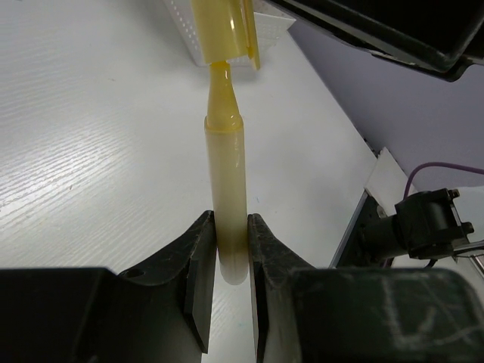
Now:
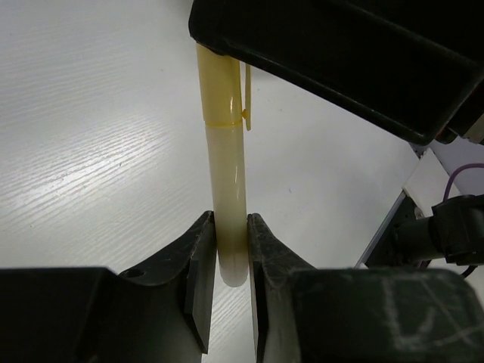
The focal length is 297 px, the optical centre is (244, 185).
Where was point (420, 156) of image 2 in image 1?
[377, 156]
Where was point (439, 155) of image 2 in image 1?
[394, 153]
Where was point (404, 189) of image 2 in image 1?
[366, 189]
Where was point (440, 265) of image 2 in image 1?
[404, 262]
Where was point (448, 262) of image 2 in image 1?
[411, 257]
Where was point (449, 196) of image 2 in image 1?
[409, 194]
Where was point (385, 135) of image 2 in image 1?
[345, 137]
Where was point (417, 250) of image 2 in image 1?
[384, 249]
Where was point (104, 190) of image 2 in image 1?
[52, 217]
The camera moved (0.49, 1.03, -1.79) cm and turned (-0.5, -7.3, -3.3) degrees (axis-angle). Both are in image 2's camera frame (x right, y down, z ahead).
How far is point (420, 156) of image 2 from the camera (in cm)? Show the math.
In image 1: (377, 156)
Lens distortion: small
With the camera's turn undone = (377, 156) rotated by (0.5, 7.3, 3.3) degrees = (427, 161)
Shift in x = 427 - 420 = 7 px, too small to triangulate
Depth by eye ≈ 63.7 cm
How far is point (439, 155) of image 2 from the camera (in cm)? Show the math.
In image 1: (394, 153)
Lens distortion: small
With the camera's turn undone = (394, 153) rotated by (0.5, 7.3, 3.3) degrees = (447, 158)
Shift in x = 447 - 439 = 8 px, too small to triangulate
Depth by eye ≈ 65.4 cm
